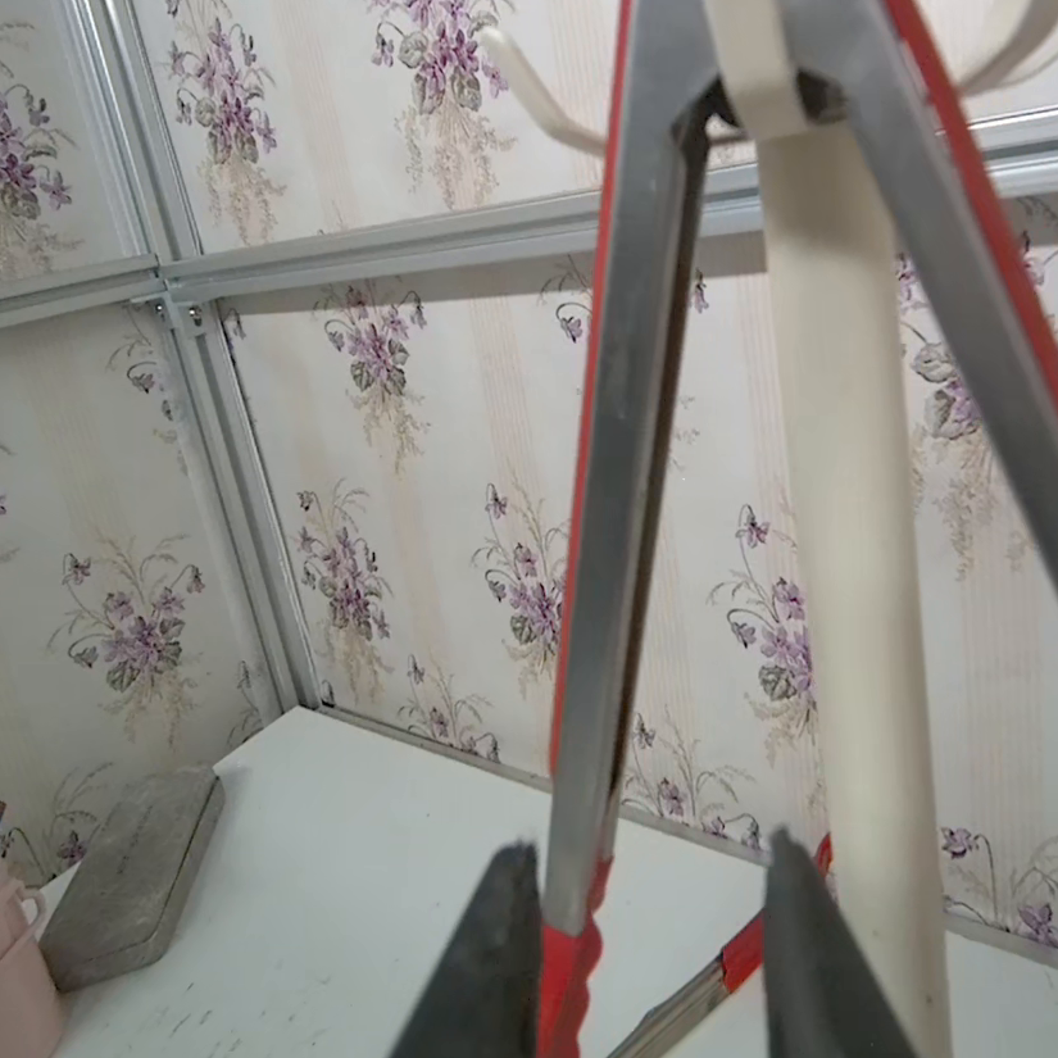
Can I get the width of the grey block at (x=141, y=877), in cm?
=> It measures about 7.7 cm.
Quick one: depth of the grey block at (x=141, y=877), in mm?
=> Close to 564 mm.
